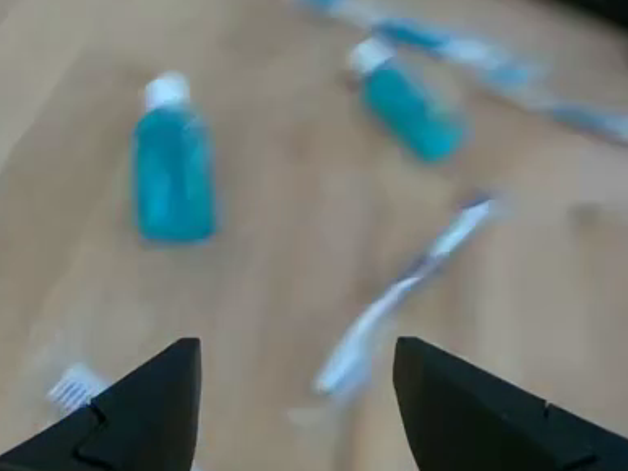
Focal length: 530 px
By how much does the camera's distance to the spot at x=270, y=36 exceed its distance to the spot at x=352, y=377 (mm)? A rough figure will do. Answer in JSON.

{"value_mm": 118}

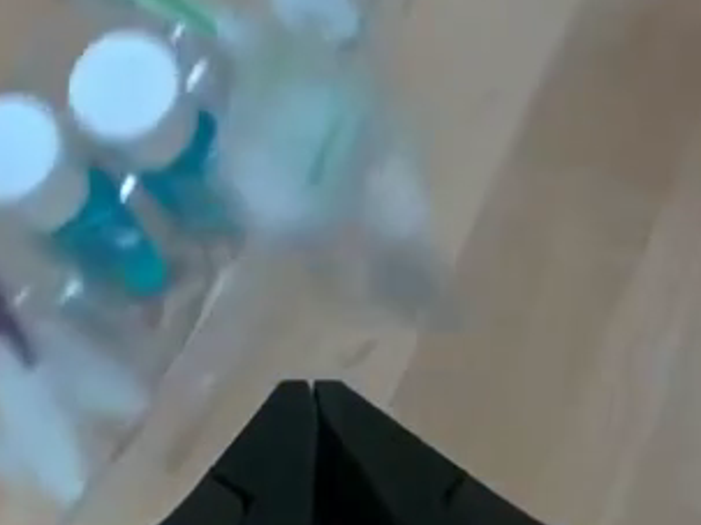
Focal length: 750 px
By how much does the camera's distance to the spot at x=470, y=435 exceed its distance to the spot at x=313, y=419 (mm)? A rough figure will do. Answer in JSON.

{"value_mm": 135}

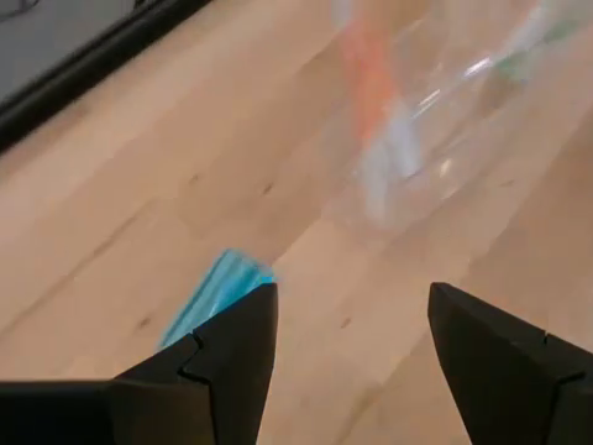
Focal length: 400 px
By how much does the camera's distance to the spot at x=575, y=171 exceed its distance to the spot at x=514, y=425 (mm)? A rough figure will do. Answer in JSON.

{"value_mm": 187}

